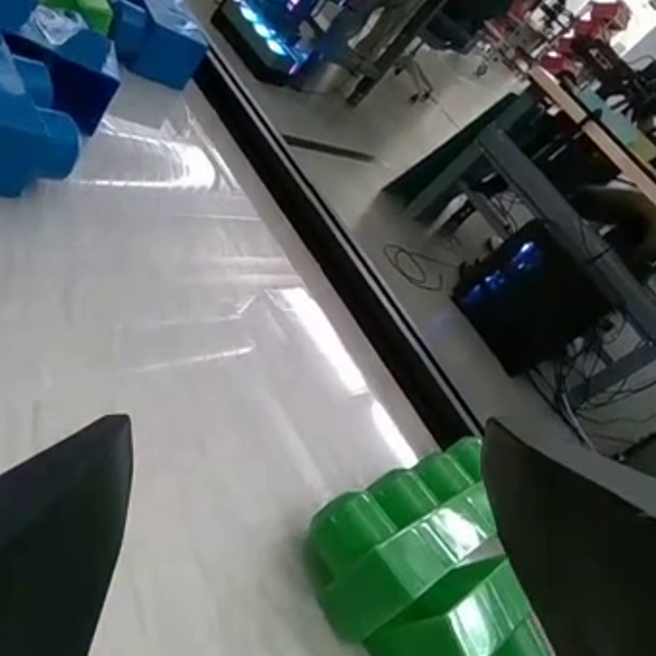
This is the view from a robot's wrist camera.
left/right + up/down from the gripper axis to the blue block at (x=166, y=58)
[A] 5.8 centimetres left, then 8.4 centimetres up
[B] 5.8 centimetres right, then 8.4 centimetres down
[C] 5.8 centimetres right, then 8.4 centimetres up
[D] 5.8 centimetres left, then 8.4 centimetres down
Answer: A
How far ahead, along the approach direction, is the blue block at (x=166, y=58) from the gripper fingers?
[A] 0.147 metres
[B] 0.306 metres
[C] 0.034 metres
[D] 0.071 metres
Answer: B
